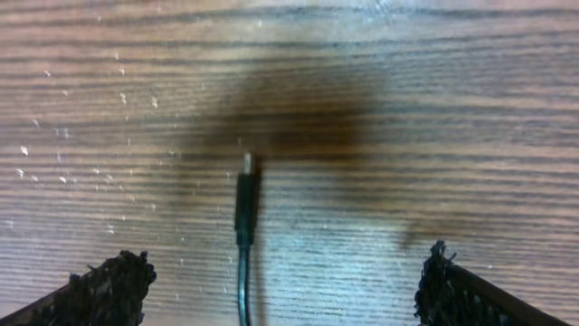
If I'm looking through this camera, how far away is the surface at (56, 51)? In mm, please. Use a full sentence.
From the viewpoint of this photo, the surface at (56, 51) is 110 mm away.
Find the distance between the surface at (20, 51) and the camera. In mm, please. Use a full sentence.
The camera is separated from the surface at (20, 51) by 112 mm.
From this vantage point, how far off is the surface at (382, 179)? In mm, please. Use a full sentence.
The z-distance from the camera to the surface at (382, 179) is 107 mm.
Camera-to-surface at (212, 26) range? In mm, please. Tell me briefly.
The depth of the surface at (212, 26) is 101 mm.
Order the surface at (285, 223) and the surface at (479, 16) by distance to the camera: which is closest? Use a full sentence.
Of the surface at (285, 223) and the surface at (479, 16), the shallower in depth is the surface at (479, 16).
